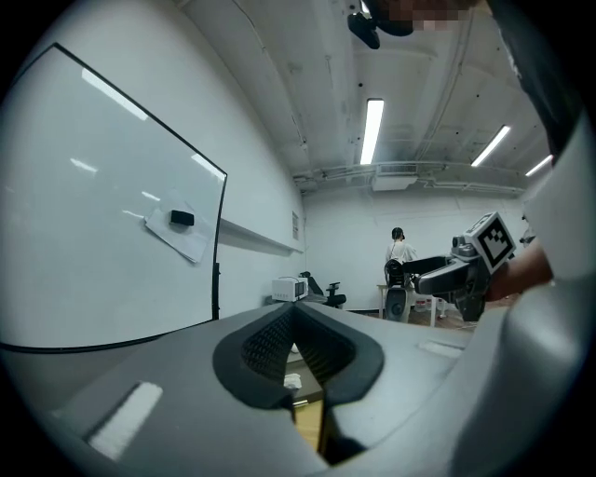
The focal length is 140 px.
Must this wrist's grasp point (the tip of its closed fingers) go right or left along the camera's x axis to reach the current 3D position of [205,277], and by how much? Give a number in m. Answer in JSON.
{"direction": "left", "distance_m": 0.478}

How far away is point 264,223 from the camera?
1.637 metres

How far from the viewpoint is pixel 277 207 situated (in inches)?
82.46

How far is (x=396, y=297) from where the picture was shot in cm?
165.8

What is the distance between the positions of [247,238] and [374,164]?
2.781 meters

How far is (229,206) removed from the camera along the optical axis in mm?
1069

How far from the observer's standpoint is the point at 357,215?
3336 millimetres

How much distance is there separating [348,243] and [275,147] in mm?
2581

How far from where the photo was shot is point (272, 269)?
2.089 meters

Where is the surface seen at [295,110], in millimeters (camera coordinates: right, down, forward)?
(-16, -1882, 1666)

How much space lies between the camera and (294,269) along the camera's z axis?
2.962 metres

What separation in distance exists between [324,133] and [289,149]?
0.710m

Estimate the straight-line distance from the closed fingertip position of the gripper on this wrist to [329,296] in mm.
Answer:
3078

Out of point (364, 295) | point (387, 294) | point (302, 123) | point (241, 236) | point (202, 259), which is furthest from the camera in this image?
point (364, 295)

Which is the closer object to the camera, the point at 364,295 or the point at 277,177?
the point at 277,177

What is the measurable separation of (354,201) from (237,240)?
121.15 inches

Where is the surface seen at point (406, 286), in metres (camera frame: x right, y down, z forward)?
(1.508, 0.679, 1.589)

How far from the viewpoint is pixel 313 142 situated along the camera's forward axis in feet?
7.754

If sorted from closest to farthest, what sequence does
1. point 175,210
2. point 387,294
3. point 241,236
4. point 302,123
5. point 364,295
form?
point 175,210
point 241,236
point 387,294
point 302,123
point 364,295

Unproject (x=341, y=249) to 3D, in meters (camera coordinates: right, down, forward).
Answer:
(1.066, 0.288, 3.271)

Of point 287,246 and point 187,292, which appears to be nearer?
point 187,292

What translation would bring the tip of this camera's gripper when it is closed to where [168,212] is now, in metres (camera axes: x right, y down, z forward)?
(-0.547, -0.156, 0.354)

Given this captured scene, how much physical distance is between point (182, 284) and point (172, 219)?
0.286 metres

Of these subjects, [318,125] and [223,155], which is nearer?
[223,155]

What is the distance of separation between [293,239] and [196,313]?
2248mm

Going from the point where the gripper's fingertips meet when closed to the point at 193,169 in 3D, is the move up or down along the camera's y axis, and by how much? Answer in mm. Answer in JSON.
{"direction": "up", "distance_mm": 403}

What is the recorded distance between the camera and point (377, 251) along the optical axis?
302.9cm
